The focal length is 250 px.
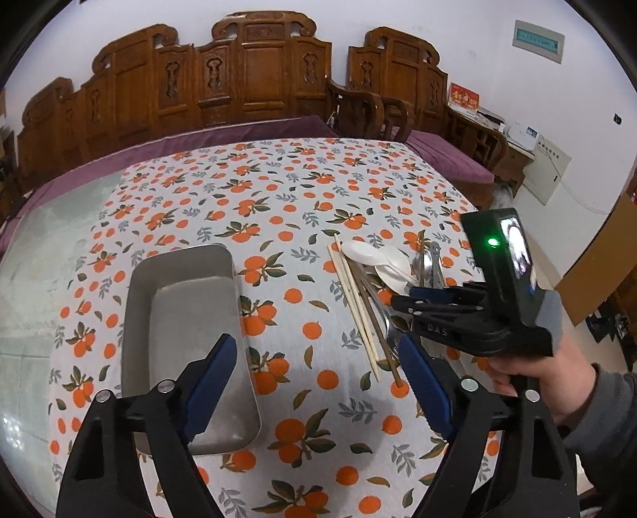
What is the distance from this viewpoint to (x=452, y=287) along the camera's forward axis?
24.1 cm

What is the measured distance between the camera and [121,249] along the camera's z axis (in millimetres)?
303

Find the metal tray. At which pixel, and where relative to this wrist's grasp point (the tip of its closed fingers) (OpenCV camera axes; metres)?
(179, 319), offset (-0.159, 0.021, 0.115)

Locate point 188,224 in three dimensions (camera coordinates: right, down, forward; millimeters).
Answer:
(-207, -74, 349)

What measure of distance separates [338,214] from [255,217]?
0.14m

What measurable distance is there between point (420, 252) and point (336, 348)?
0.20 metres

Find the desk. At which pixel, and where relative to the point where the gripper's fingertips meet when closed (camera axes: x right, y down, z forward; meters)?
(279, 191), offset (-0.070, -0.178, 0.294)

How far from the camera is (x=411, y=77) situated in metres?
1.05

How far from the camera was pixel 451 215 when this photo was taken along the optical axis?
17.64 inches

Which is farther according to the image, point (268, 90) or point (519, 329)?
point (268, 90)

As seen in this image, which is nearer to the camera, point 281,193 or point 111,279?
point 111,279

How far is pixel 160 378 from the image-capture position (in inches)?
7.83

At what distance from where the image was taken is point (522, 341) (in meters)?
0.12

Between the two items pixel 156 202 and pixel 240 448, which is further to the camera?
pixel 156 202

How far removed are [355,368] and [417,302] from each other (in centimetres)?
9.3

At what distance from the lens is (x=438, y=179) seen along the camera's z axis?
55.6 centimetres

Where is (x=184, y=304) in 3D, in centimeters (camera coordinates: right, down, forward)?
(-15.8, 3.9, 25.9)

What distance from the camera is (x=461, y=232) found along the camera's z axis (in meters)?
0.41

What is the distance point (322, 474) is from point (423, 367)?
16.7 cm
